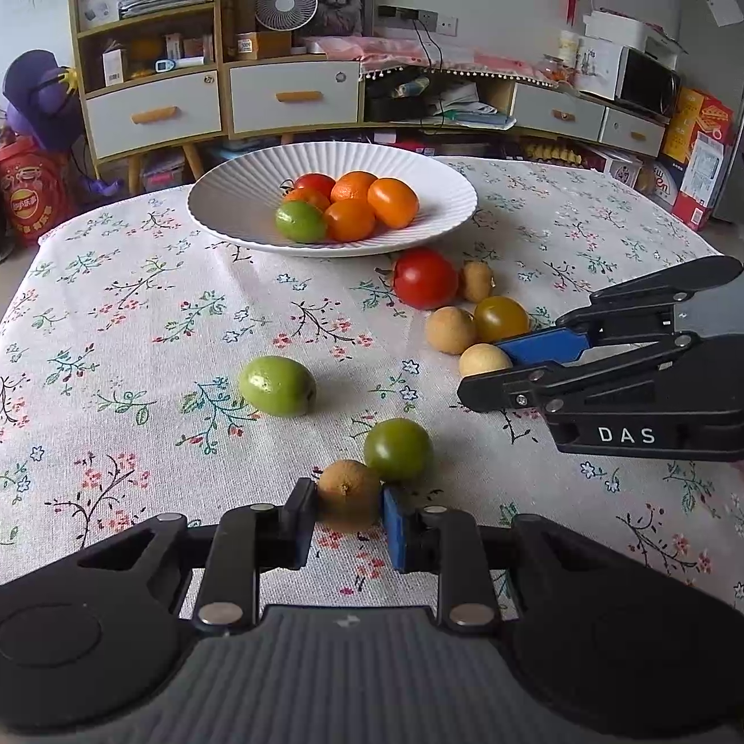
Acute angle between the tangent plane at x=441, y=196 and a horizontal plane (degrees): 29
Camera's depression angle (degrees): 46
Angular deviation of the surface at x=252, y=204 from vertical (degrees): 65
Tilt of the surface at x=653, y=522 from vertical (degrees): 90
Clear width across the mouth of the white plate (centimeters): 19.6
